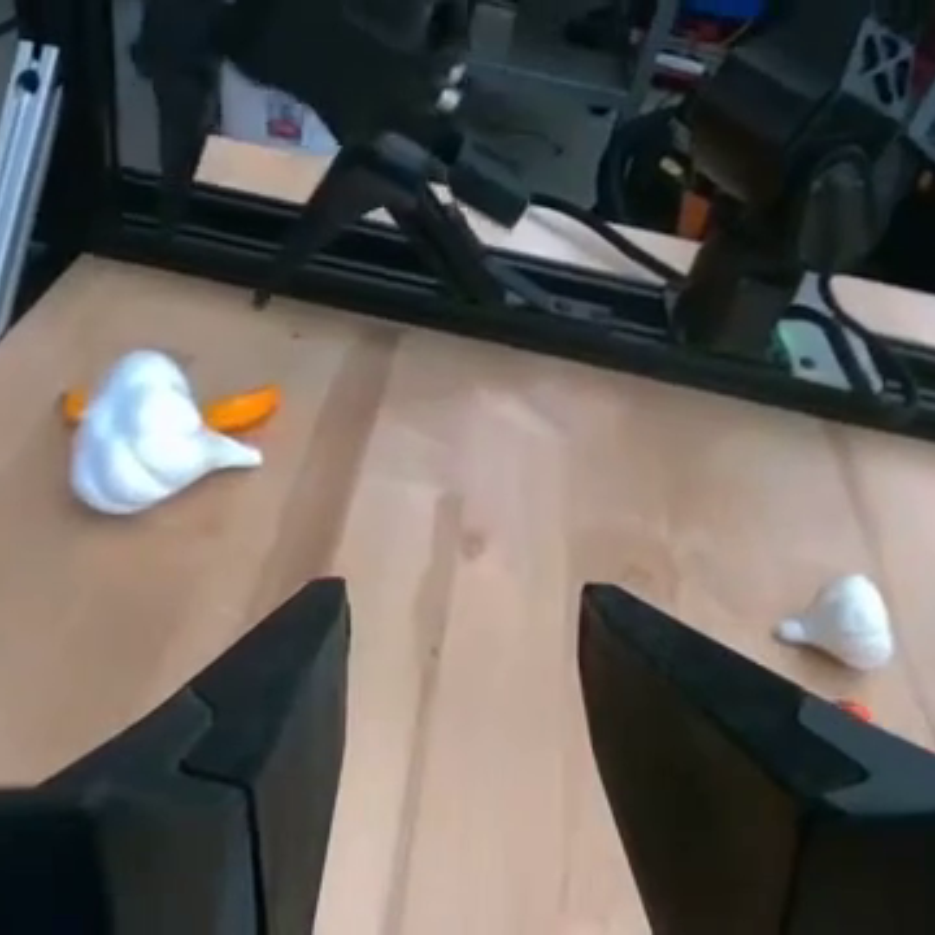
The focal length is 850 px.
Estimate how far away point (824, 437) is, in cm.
44.9
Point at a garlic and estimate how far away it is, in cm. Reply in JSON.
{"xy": [144, 442], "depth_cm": 30.3}
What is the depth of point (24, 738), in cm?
26.0
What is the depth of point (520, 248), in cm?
54.7
